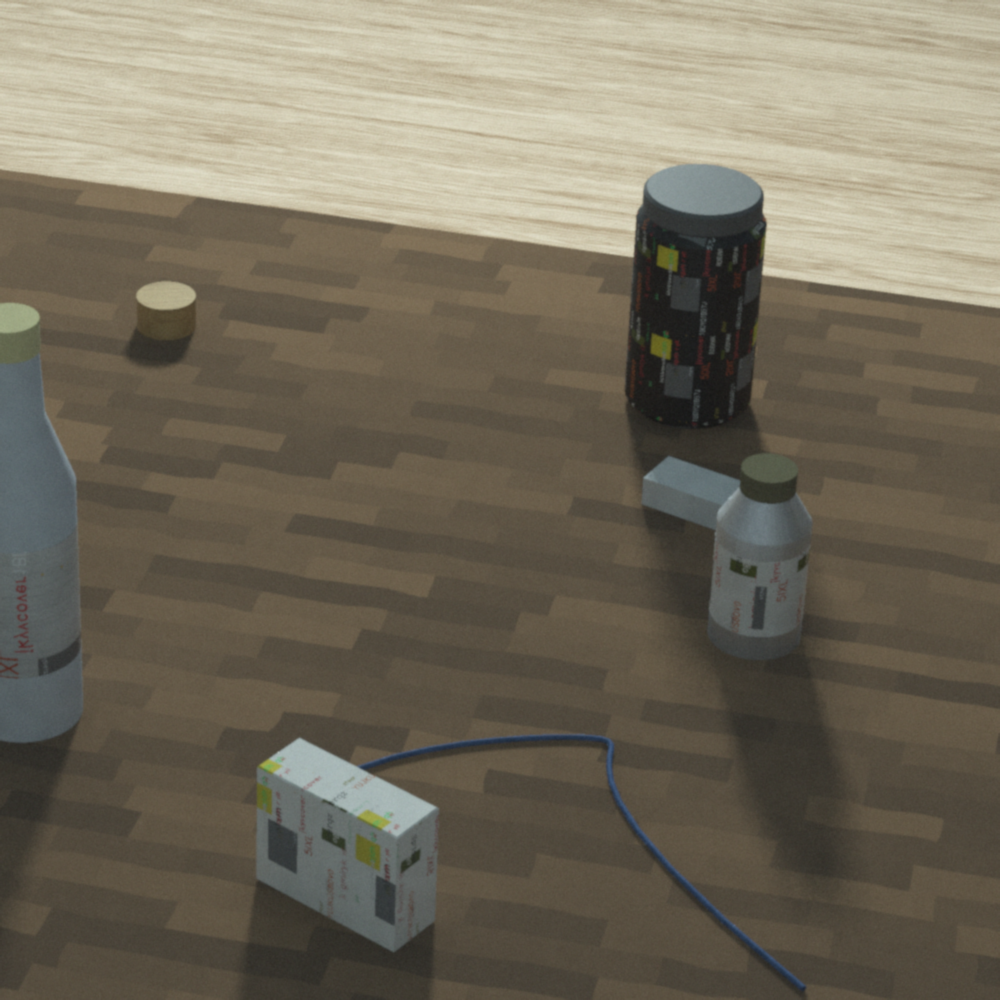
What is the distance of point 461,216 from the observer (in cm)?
399.5

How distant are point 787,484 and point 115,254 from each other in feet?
1.945

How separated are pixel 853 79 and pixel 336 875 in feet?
9.634

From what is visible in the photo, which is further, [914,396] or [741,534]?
[914,396]

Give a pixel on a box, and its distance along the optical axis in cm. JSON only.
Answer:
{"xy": [347, 844], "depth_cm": 156.6}

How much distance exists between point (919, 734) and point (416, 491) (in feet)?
1.148

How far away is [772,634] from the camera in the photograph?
1.791 metres

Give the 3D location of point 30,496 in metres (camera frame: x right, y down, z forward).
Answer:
(-0.230, -0.002, 1.637)

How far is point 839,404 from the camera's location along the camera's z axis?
6.683 ft

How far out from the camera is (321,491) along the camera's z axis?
1.928 metres

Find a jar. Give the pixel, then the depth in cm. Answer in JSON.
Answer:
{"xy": [695, 296], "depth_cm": 195.0}

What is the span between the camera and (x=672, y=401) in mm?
1990

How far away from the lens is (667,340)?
1.971 metres

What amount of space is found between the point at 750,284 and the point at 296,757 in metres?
0.509

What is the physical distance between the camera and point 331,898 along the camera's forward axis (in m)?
1.591

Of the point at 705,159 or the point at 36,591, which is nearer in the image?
the point at 36,591

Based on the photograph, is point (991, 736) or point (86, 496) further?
point (86, 496)

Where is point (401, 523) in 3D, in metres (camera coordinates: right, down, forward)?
(-0.056, 0.013, 1.902)

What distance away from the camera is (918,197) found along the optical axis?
13.406 ft
